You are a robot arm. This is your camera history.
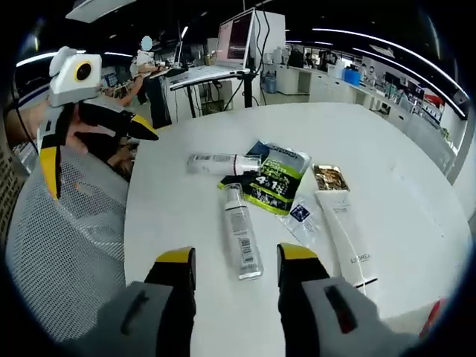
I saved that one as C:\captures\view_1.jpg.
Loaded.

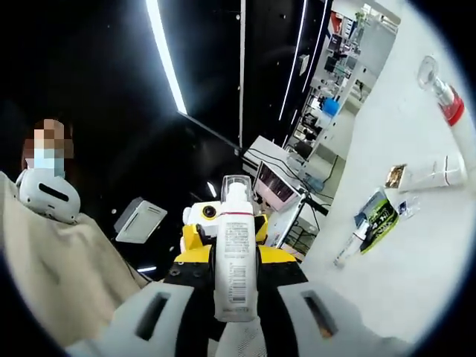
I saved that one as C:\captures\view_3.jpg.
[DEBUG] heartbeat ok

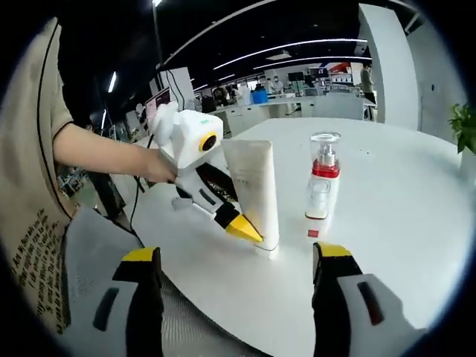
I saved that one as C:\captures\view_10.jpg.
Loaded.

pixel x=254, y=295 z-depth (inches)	6.8
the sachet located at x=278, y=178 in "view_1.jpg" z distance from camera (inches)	9.7
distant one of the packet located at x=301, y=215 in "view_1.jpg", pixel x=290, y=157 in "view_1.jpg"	pixel x=290, y=157 in "view_1.jpg"
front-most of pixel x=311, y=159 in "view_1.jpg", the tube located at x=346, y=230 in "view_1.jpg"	tube located at x=346, y=230 in "view_1.jpg"
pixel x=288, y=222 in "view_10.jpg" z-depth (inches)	10.8
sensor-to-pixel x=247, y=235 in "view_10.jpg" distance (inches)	7.0
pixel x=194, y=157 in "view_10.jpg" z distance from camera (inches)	6.8
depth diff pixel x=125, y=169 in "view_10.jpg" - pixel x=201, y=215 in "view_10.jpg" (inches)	-6.3
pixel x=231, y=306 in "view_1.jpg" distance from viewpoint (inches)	4.8
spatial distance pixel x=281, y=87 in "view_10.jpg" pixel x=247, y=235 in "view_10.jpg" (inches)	226.4
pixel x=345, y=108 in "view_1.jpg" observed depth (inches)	22.3
